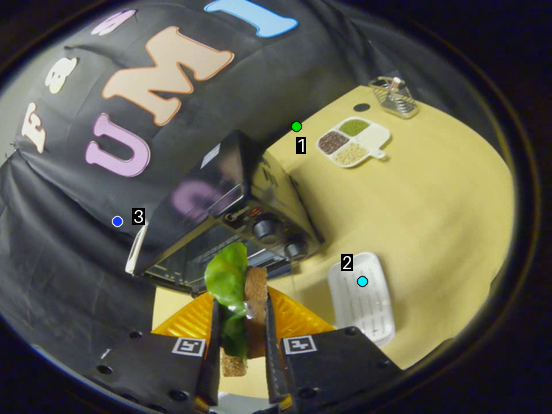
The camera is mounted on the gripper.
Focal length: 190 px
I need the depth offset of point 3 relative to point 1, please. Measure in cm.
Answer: Point 3 sits 10.5 centimetres further back.
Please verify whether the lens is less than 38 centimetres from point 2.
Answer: Yes.
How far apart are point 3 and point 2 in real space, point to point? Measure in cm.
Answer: Estimated: 105.4 centimetres.
